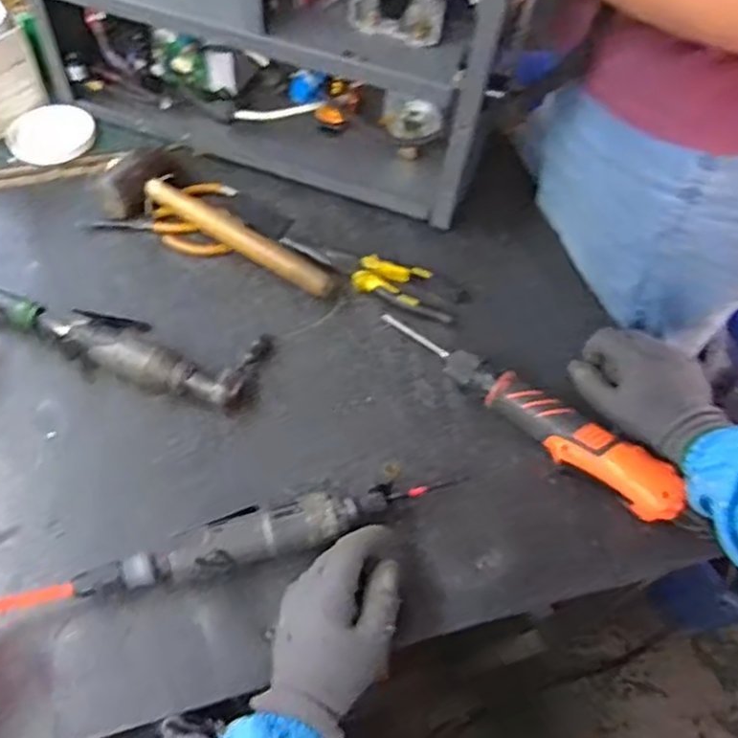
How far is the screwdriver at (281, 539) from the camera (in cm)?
56.3
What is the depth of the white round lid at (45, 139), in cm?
85.1
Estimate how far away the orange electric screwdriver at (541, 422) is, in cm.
62.8
